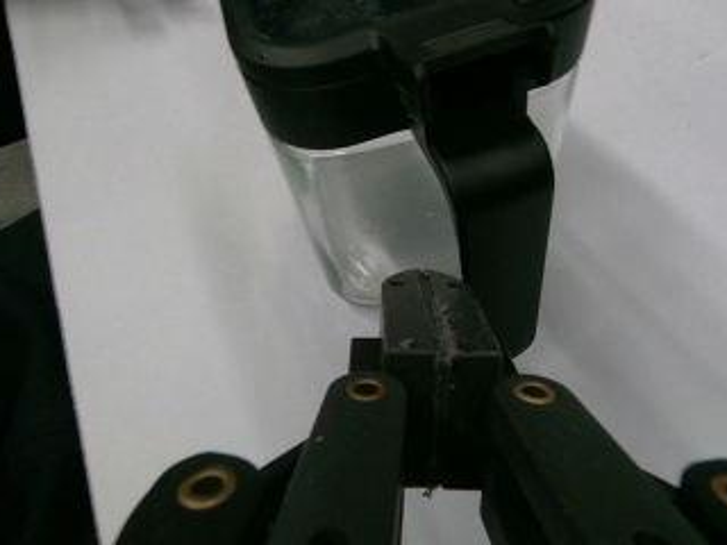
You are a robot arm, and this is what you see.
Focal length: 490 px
The estimated depth of point <305, 275> from the camera is 162 mm.
Straight-line distance, point <305, 275> to point <323, 298>: 11 mm.
distance from point <253, 216> to point <230, 96> is roughly 77 mm
The estimated depth of point <205, 269> from the camera is 172 mm.
The straight-line distance between point <648, 73> and point <382, 66> is 147 mm.
Measured from the camera, the farther of point <323, 298> and point <253, 216> is point <253, 216>.
